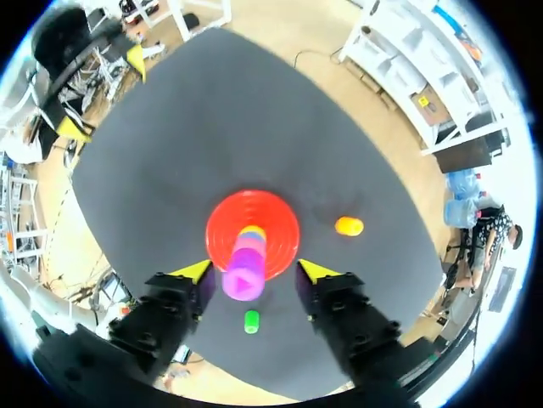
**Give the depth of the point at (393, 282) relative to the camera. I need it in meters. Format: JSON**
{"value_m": 0.338}

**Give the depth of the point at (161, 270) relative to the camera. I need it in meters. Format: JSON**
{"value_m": 0.328}

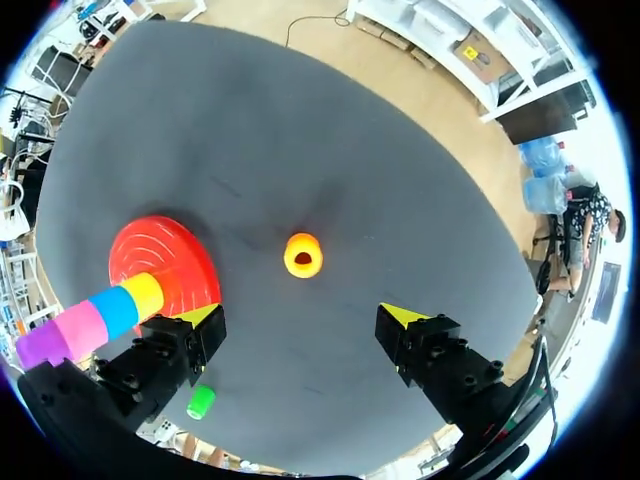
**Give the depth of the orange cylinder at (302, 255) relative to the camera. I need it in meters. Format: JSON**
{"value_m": 0.166}

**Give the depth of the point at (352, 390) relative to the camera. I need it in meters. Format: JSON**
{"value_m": 0.232}

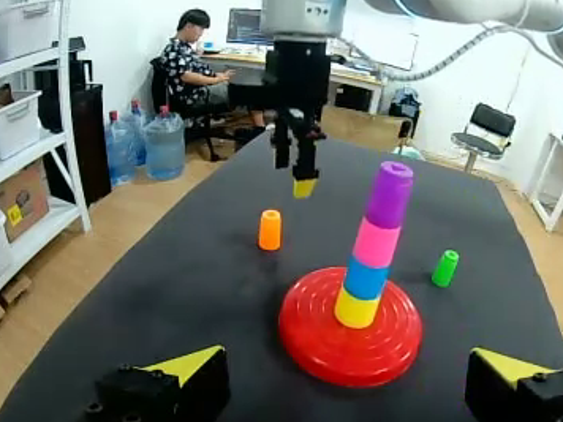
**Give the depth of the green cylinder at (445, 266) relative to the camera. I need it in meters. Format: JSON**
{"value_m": 0.432}

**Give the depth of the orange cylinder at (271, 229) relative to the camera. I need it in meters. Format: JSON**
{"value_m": 0.486}

